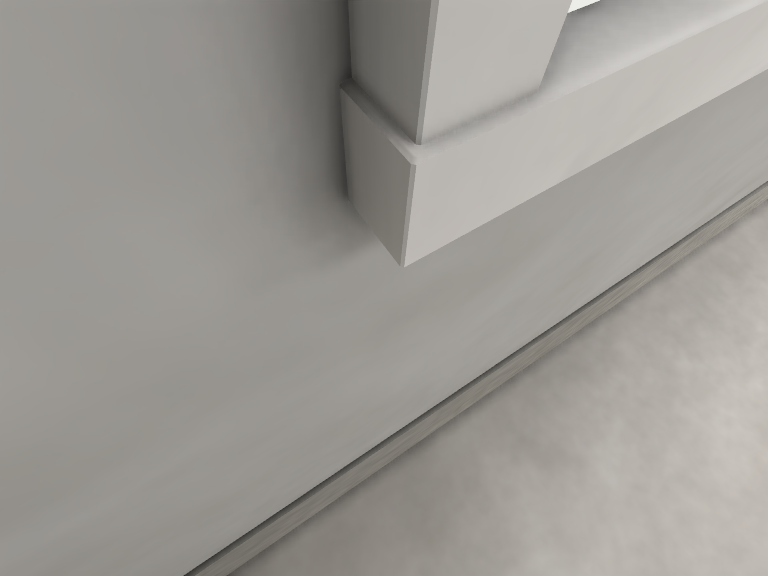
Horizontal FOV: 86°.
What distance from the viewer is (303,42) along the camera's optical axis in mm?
123

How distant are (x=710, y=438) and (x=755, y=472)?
5.82 inches

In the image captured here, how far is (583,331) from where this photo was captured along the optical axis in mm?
1550

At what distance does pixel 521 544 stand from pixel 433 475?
0.309 m

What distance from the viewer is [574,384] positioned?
4.761 feet

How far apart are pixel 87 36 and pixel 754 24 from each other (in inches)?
10.10

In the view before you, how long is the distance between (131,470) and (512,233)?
0.341 m

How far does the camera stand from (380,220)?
168mm

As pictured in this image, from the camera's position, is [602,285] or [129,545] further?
[602,285]

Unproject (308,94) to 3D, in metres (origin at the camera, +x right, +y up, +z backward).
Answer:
(-0.025, 0.064, -0.138)

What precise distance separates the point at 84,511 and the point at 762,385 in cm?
195.1

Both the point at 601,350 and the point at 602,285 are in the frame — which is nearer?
the point at 602,285

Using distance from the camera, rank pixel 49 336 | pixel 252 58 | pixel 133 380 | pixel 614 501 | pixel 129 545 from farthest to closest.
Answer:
1. pixel 614 501
2. pixel 129 545
3. pixel 133 380
4. pixel 49 336
5. pixel 252 58

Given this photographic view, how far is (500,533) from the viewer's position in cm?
122.7

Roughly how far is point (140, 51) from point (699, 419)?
1.793 meters

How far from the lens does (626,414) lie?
1.404 m

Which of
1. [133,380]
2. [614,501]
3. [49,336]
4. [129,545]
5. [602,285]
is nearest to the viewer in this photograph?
[49,336]

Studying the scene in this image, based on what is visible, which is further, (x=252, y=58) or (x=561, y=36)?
(x=561, y=36)

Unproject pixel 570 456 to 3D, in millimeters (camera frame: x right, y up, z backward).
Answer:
(602, -544, -1335)

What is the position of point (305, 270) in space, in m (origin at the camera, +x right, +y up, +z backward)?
(-0.041, 0.009, -0.218)

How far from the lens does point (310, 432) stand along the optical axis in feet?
1.614

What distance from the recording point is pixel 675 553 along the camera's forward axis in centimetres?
121.2

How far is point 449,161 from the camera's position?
0.132 meters
